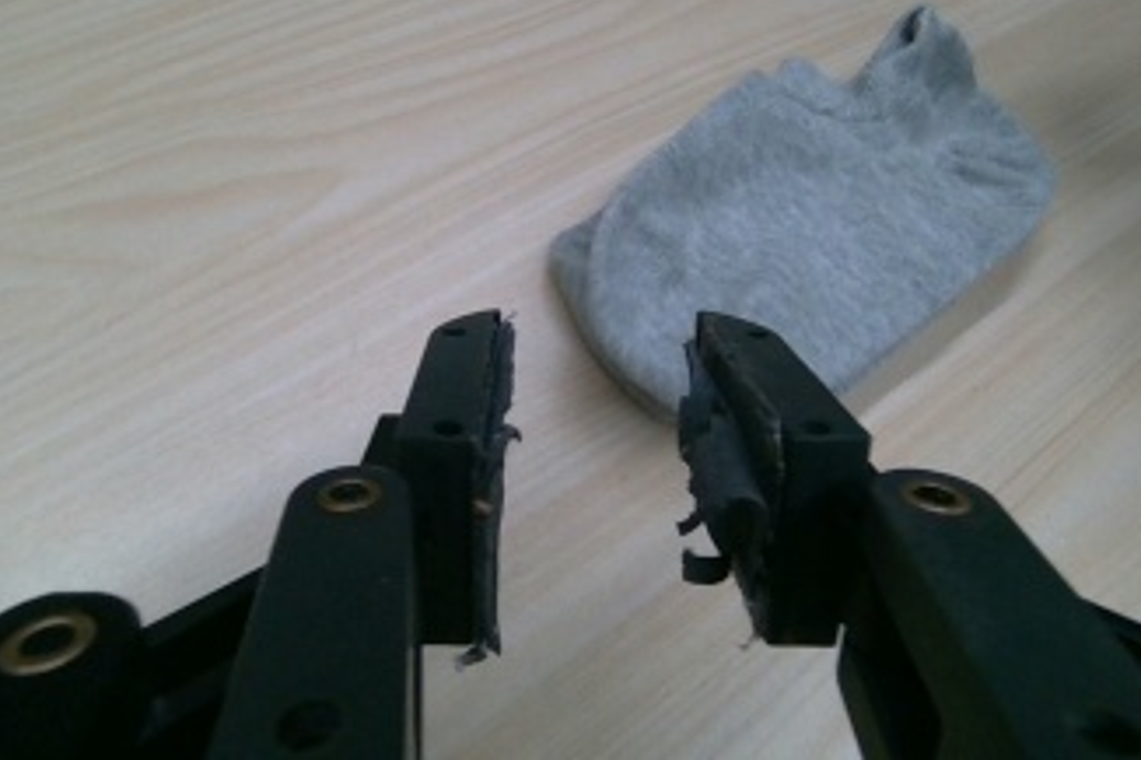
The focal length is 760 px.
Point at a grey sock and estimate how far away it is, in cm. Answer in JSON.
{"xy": [831, 201], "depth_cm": 20.7}
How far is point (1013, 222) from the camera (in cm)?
21.5
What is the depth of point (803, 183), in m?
0.208
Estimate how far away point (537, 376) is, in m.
0.177
